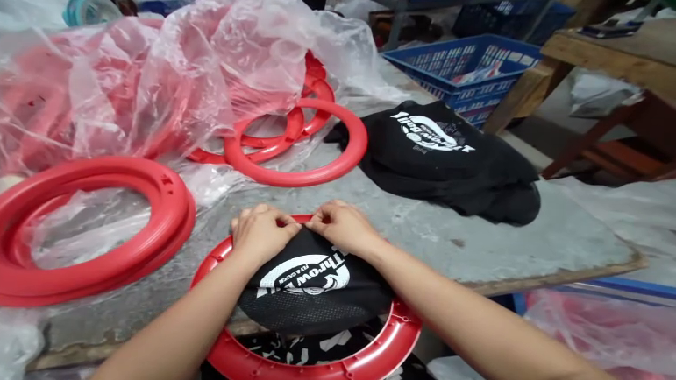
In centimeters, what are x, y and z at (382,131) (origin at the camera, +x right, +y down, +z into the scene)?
(8.2, -14.4, 56.0)

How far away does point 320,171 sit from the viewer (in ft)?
1.720

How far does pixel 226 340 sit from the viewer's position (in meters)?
0.282

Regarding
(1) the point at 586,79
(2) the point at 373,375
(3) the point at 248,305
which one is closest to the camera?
(2) the point at 373,375

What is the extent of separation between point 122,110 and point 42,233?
1.013ft

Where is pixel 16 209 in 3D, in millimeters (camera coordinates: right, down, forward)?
(-484, 36, 350)

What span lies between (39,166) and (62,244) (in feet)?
0.666

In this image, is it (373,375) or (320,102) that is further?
(320,102)

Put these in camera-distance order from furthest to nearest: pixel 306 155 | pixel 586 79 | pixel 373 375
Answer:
pixel 586 79
pixel 306 155
pixel 373 375

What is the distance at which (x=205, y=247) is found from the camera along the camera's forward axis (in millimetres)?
401

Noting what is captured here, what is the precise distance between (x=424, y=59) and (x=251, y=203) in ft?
5.986

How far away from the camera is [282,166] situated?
55.2cm

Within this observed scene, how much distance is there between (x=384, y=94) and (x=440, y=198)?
16.71 inches

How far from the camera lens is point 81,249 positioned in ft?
1.200

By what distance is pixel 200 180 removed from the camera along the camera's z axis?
1.598 ft

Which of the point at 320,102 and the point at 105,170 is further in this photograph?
the point at 320,102

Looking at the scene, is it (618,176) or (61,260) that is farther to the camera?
(618,176)

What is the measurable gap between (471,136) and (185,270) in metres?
0.601

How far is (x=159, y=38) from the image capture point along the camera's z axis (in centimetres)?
58.3

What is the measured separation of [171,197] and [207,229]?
0.303 feet

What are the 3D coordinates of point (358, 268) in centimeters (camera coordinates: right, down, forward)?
(2.8, 14.2, 37.1)

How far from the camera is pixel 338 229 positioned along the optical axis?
1.170ft

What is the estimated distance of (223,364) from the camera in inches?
10.50
